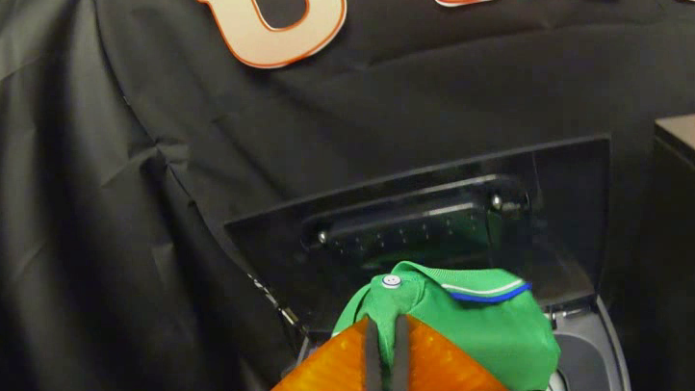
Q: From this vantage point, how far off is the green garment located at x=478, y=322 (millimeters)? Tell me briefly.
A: I'd say 137 millimeters.
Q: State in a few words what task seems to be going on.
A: Moving a garment at an open-lidded machine
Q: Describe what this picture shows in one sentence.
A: An orange gripper holds a green garment with a white button and a white and blue stripe in front of an open dark lid, with black cloth hanging behind.
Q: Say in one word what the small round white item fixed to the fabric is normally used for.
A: Fastening
